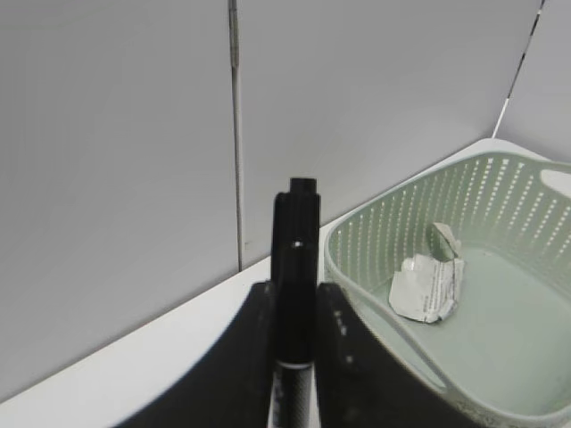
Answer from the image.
In this picture, how far from the camera is pixel <346, 96>, in millimetres? Answer in JSON. -> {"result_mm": 353}
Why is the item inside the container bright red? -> It isn't red; the crumpled item in the container is whitish.
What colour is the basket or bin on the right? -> Pale green
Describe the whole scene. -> A light-coloured surface runs along a plain panelled wall, with an open container on the right that holds a crumpled whitish item. A dark upright object and blurry dark gripper parts are in the foreground at the bottom.
